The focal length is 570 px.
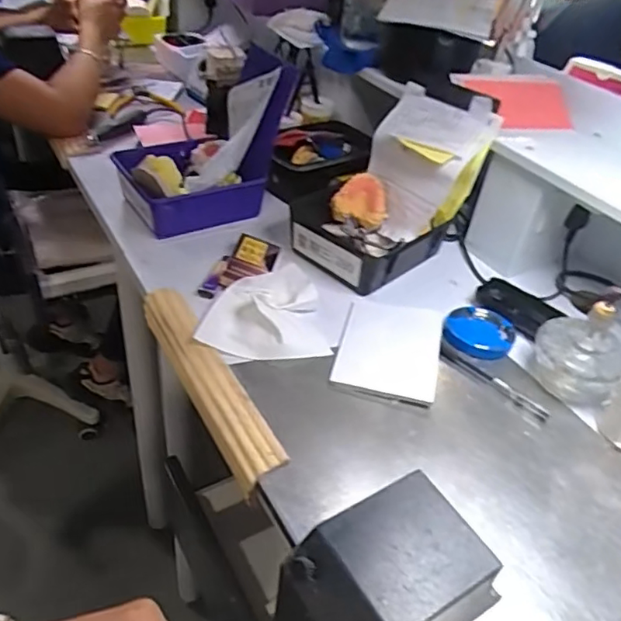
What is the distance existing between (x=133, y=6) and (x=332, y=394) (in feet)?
3.647

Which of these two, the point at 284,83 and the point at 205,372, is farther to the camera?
the point at 284,83

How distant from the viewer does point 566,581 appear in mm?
445

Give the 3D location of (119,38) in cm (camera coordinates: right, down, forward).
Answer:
(-38.9, -55.6, 116.0)

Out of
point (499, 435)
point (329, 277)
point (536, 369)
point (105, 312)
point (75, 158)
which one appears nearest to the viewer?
point (499, 435)

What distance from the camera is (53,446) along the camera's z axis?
1.409 metres

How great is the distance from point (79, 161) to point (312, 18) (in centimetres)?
50.5

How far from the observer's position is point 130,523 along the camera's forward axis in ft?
4.073

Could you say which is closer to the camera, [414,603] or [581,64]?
[414,603]

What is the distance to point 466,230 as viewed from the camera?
818 millimetres

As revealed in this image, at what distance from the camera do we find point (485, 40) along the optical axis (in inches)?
29.85

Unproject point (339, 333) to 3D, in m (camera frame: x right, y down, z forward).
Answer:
(0.034, 0.027, 0.669)

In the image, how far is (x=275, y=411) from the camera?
550 mm

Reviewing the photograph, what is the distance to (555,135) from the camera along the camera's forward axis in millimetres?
723

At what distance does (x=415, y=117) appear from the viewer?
749mm

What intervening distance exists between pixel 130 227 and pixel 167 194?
97 millimetres

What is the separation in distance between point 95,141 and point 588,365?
2.533ft

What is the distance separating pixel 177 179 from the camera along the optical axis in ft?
2.356

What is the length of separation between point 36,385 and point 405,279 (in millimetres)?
1058

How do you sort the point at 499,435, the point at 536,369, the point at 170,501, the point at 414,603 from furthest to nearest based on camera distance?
the point at 170,501 > the point at 536,369 > the point at 499,435 > the point at 414,603

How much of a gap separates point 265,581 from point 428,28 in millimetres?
699

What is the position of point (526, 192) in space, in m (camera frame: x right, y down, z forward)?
(0.268, -0.147, 0.705)

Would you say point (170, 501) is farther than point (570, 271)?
Yes
